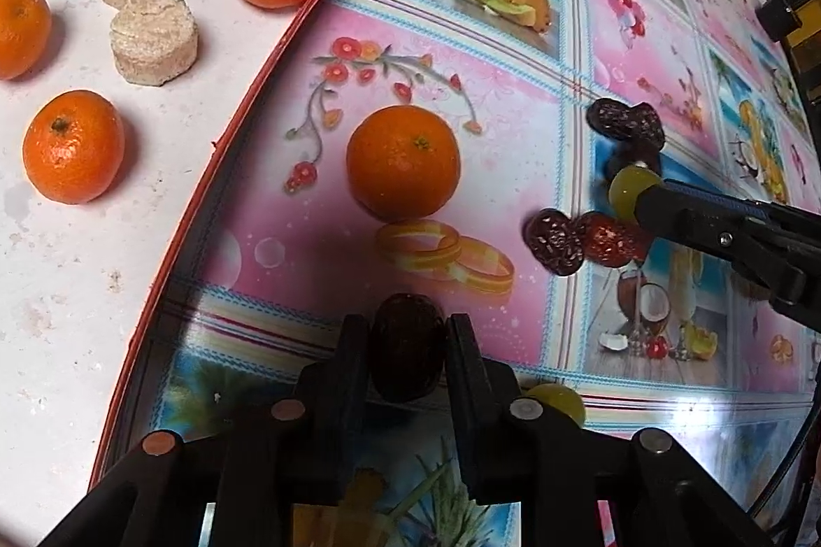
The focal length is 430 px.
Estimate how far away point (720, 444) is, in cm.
17.4
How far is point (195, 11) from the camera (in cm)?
14.1
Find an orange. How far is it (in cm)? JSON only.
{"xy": [401, 157], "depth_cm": 12.5}
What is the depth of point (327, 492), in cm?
6.4
